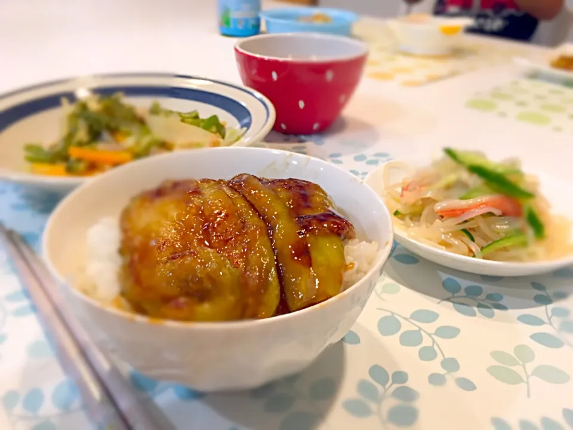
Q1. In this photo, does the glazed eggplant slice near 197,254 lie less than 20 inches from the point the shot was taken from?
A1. Yes.

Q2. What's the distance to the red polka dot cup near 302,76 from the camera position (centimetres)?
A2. 54.8 centimetres.

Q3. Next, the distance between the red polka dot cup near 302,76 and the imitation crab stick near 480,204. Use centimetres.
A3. 20.2 centimetres.

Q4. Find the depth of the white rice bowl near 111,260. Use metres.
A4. 0.253 metres.

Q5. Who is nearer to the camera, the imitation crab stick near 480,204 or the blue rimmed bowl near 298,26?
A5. The imitation crab stick.

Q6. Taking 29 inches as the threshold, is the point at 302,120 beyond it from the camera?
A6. No.

